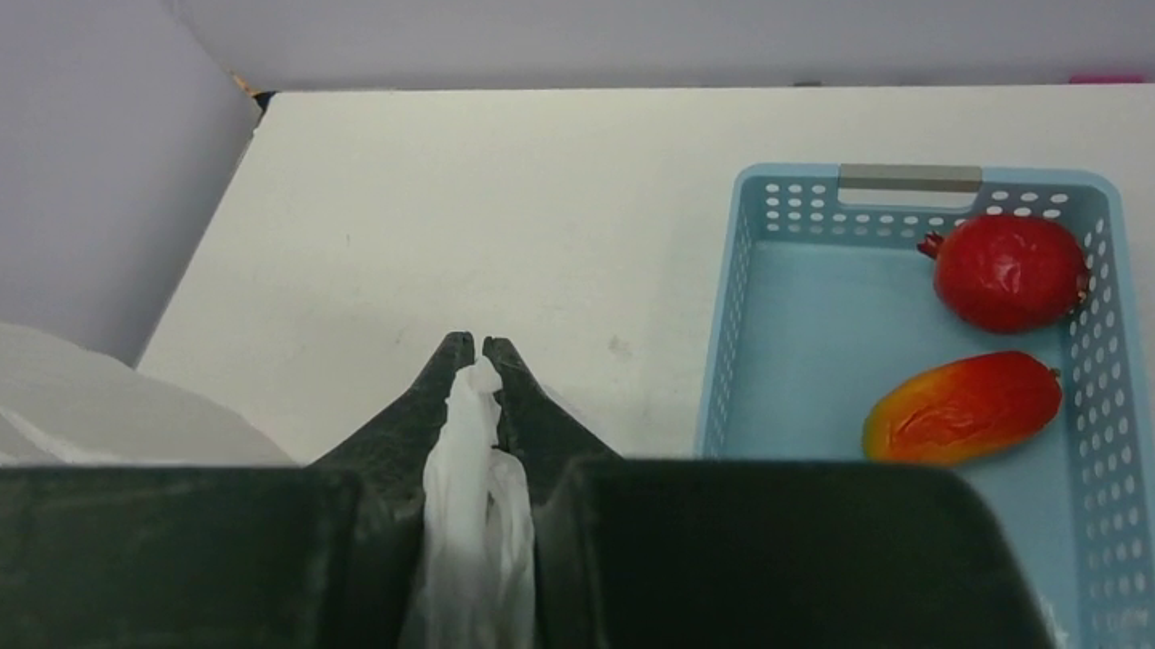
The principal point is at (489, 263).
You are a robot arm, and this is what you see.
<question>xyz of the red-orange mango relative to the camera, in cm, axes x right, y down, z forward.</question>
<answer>26.9, 8.2, 39.2</answer>
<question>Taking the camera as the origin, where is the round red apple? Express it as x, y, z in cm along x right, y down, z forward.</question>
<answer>30.5, 0.5, 40.3</answer>
